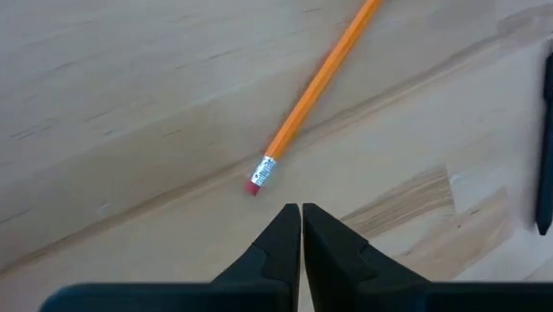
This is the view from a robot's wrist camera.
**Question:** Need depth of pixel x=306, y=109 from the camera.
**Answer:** 0.155 m

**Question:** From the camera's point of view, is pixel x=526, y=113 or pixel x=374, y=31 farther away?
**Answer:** pixel x=526, y=113

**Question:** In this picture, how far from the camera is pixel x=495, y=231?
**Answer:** 0.227 m

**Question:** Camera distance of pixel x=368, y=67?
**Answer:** 0.170 m

